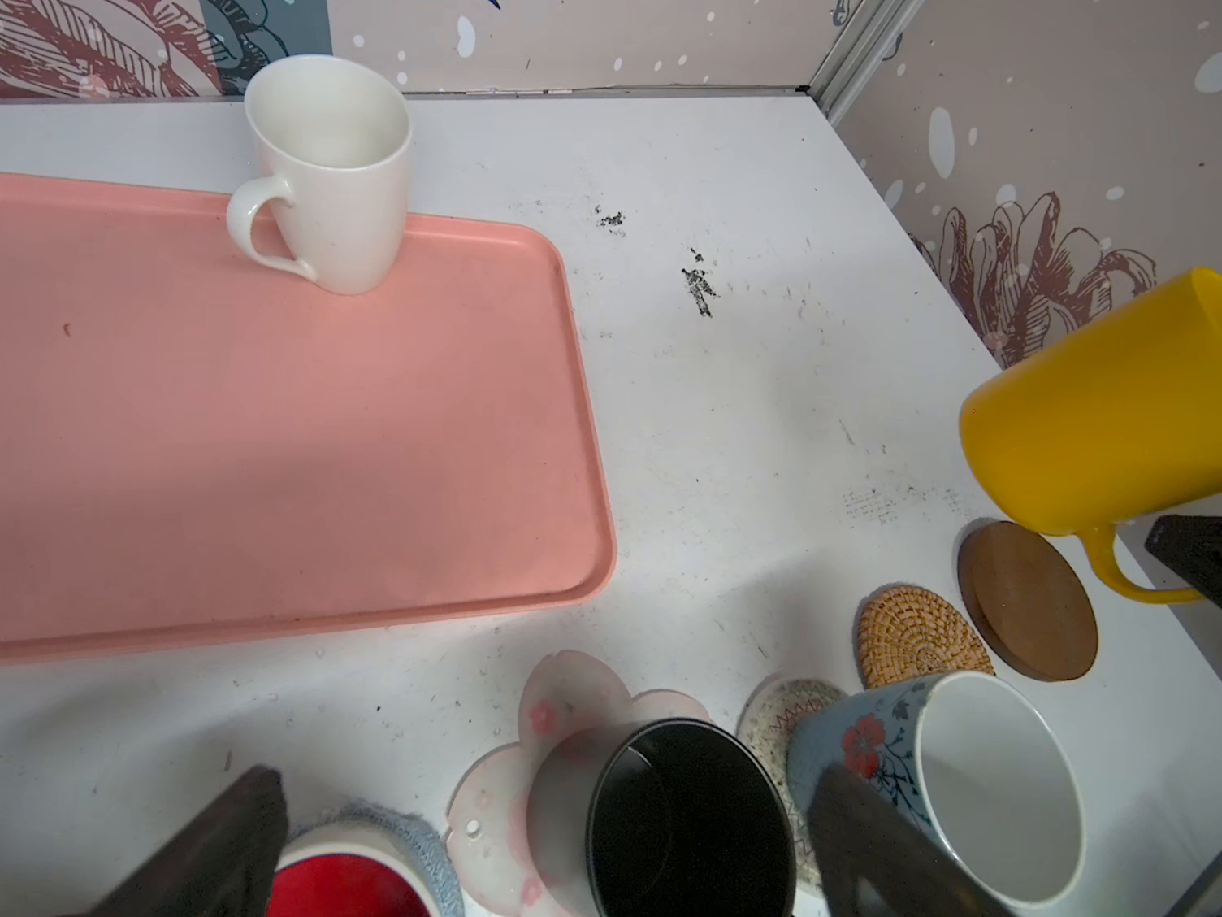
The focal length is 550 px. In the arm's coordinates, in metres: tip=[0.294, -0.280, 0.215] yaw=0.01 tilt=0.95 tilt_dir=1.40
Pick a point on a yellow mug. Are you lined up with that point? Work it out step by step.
Yellow mug: at (1134, 405)
Where the gripper would land if lowered vertically: (433, 779)
Offset right in the picture ≈ 0.243 m
Offset up in the picture ≈ 0.120 m
Picture right, in the arm's axes = (cos(yaw), sin(yaw)) = (cos(0.01), sin(0.01)) = (1.000, 0.010)
Picture up, in the arm's axes = (-sin(yaw), cos(yaw)) = (-0.010, 1.000)
Move = offset right × picture right + offset up × picture up = 0.243 × (1.000, 0.010) + 0.120 × (-0.010, 1.000) = (0.242, 0.122) m
Target = tip + move = (0.294, -0.280) + (0.242, 0.122) = (0.536, -0.158) m
Length of the move = √(0.242² + 0.122²) = 0.271 m
Lined up (within 0.02 m)? 0.271 ≥ 0.02, so no
